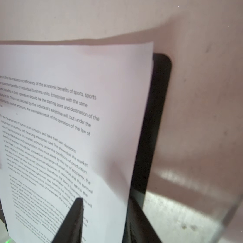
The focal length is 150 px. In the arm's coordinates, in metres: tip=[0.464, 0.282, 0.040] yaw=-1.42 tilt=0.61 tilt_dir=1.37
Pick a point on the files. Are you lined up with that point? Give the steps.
Files: at (60, 127)
Spot straight below the gripper: (116, 186)
Error right in the image ≈ -0.053 m
Error up in the image ≈ 0.035 m
Image right, in the arm's axes = (cos(yaw), sin(yaw)) = (cos(-1.42), sin(-1.42)) = (0.150, -0.989)
Image up, in the arm's axes = (-sin(yaw), cos(yaw)) = (0.989, 0.150)
Move = error right * image right + error up * image up = -0.053 * (0.150, -0.989) + 0.035 * (0.989, 0.150) = (0.027, 0.058) m
Goal = tip + move = (0.464, 0.282) + (0.027, 0.058) = (0.491, 0.340) m
Distance to move = sqrt(0.027^2 + 0.058^2) = 0.064 m
Lined up (within 0.02 m)? 0.064 >= 0.02, so no
